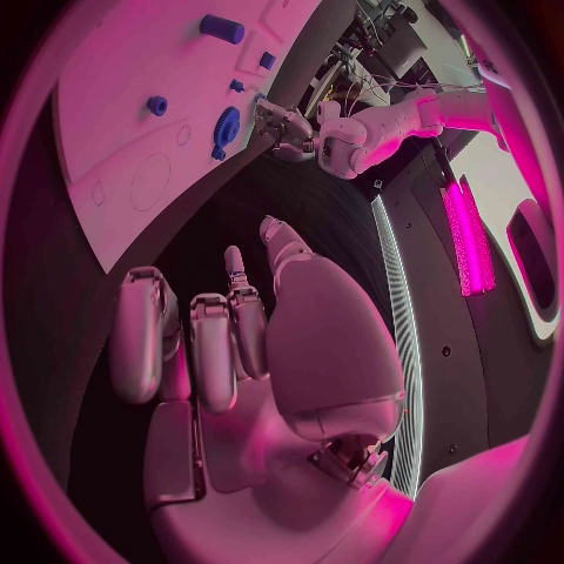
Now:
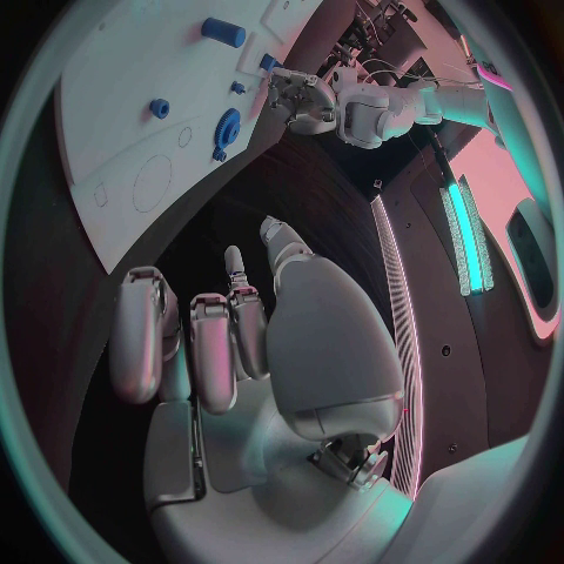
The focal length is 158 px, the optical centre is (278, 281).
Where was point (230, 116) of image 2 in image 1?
[230, 115]
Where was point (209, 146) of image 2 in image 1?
[208, 144]
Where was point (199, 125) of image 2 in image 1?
[197, 123]
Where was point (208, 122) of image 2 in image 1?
[207, 121]
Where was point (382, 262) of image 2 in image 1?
[382, 262]
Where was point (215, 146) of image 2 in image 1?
[214, 144]
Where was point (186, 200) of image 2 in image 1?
[185, 199]
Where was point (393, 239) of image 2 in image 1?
[393, 238]
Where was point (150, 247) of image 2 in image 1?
[149, 246]
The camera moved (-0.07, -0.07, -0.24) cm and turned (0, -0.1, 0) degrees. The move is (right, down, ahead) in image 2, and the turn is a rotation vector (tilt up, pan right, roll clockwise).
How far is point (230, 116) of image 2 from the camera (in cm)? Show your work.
In image 1: (230, 115)
Lens distortion: too large to triangulate
Depth by eye ~ 19.4 cm
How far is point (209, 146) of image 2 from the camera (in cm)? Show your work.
In image 1: (208, 144)
Lens distortion: too large to triangulate
Depth by eye ~ 21.3 cm
